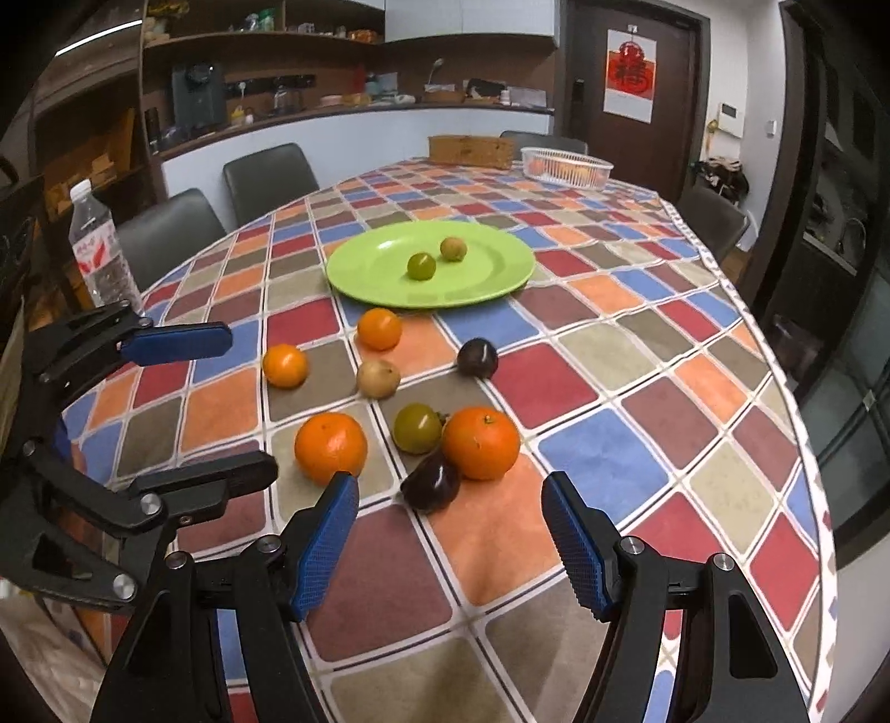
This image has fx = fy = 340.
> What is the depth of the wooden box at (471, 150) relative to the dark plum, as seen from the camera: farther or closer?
farther
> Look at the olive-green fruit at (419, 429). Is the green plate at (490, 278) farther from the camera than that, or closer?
farther
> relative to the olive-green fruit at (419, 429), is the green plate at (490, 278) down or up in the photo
up
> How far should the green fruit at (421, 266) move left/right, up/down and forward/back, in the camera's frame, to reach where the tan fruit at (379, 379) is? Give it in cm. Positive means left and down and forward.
+1.7, +11.1, -11.0
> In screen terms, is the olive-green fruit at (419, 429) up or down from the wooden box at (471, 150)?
down
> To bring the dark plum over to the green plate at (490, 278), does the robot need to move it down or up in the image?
up
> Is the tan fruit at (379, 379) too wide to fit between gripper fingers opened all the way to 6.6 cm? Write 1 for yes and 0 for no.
0
